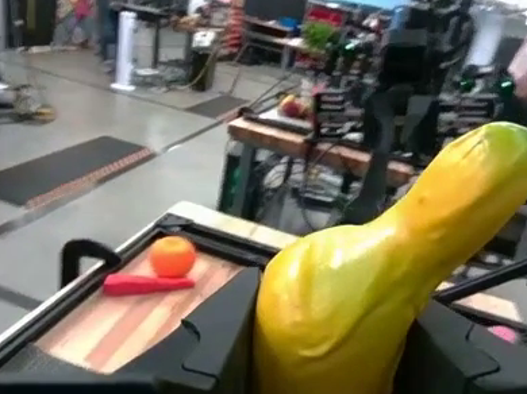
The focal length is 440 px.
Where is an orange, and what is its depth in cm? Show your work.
Pixel: (173, 250)
Edges: (149, 257), (195, 257)
Size in pixels = 195 - 149 = 46 px
True size ≈ 7.5 cm
Distance from the camera = focal length × true size / size in pixels = 440 × 7.5 / 46 = 71.7 cm
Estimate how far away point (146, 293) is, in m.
0.693
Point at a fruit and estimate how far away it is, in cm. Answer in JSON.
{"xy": [350, 282], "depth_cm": 7.6}
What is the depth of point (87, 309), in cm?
63.0
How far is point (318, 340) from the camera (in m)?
0.074
